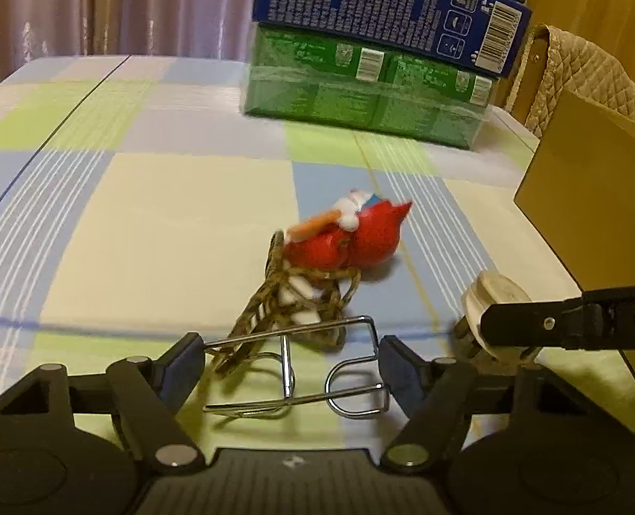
(1) What's the z-distance of the surface at (x=157, y=50) from the camera?
1: 112.7 centimetres
2: 55.7 centimetres
Solution: 1
(2) Camera-to-surface at (x=555, y=316) range?
1: 7.1 centimetres
2: 12.6 centimetres
Solution: 2
(3) how far away is the surface at (x=229, y=176) from the camera in this shot
1: 29.0 centimetres
2: 17.2 centimetres
3: 82.6 centimetres
4: 48.9 centimetres
Solution: 1
(4) If I'm looking through this camera, how far away is the surface at (x=320, y=463)?
1: 1.3 centimetres
2: 2.8 centimetres
3: 6.0 centimetres
4: 12.9 centimetres
Solution: 3
(5) The surface at (x=284, y=134) is how far from the camera?
1: 65.0 centimetres
2: 35.7 centimetres
Solution: 2
(6) Depth estimate for the surface at (x=310, y=432), please.
1: 9.7 centimetres
2: 5.8 centimetres
3: 16.1 centimetres
4: 26.8 centimetres
Solution: 3
